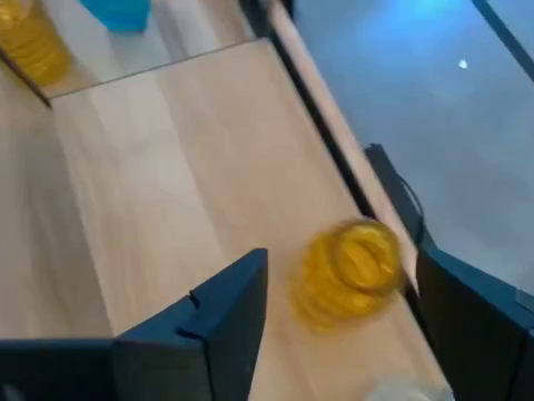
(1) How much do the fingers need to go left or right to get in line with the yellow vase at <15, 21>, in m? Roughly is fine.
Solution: left 0.25m
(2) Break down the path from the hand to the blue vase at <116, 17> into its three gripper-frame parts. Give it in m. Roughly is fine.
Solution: left 0.21m, up 0.10m, forward 0.31m
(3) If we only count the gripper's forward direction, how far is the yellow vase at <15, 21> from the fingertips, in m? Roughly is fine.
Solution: about 0.23m
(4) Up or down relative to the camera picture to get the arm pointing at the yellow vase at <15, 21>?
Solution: up
